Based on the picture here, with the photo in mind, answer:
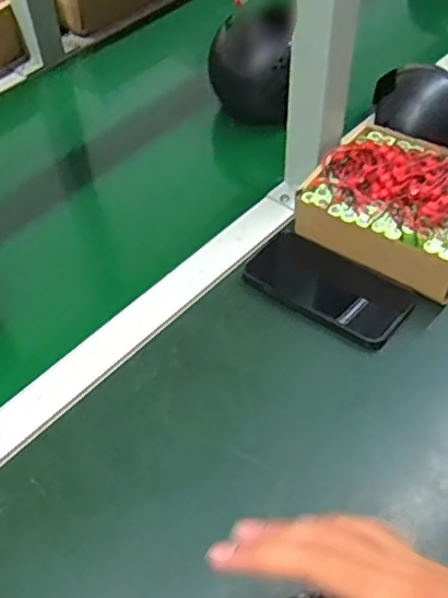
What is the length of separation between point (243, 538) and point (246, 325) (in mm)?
265

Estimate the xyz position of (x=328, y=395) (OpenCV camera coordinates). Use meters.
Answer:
(0.084, 0.079, 0.498)

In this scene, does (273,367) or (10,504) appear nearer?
(10,504)

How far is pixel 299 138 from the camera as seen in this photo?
64.5 cm

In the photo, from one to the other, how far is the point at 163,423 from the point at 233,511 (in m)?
0.10

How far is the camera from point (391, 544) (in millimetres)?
310

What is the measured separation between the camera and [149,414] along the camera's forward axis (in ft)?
1.64

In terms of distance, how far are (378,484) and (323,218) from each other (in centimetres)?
25.4

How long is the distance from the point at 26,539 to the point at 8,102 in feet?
2.17

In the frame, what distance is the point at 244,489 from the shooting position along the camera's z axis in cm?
44.6

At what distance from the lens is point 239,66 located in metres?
0.77

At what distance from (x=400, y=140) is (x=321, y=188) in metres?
0.10

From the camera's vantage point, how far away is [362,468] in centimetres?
45.3

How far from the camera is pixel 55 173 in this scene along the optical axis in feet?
3.19

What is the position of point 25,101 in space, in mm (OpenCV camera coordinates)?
(-277, -269, 907)

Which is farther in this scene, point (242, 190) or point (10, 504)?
point (242, 190)

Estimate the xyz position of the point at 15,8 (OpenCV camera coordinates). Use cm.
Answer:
(-27.2, -37.1, 86.5)

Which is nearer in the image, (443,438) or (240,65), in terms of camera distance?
(443,438)

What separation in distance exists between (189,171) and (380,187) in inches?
14.16

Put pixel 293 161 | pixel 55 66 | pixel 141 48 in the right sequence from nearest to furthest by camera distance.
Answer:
pixel 293 161, pixel 55 66, pixel 141 48

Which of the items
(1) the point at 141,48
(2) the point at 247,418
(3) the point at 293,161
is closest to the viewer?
(2) the point at 247,418

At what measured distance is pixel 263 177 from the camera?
807 millimetres

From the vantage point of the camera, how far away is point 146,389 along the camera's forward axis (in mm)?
515
